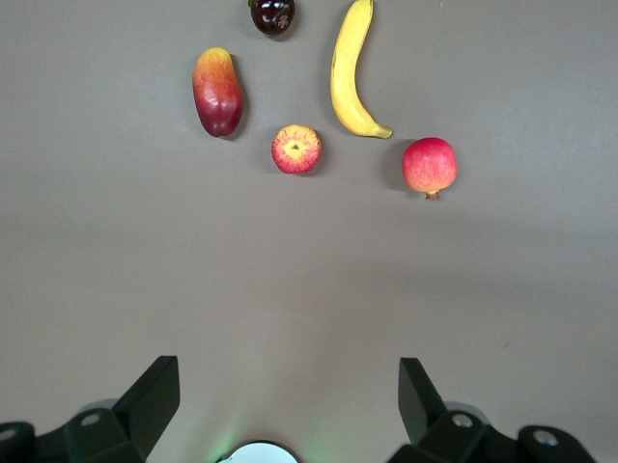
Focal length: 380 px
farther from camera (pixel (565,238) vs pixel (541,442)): Pixel (565,238)
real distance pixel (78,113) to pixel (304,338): 51.6 cm
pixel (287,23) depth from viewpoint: 50.5 cm
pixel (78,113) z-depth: 58.4 cm
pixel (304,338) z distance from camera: 64.6 cm
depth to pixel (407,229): 59.4 cm
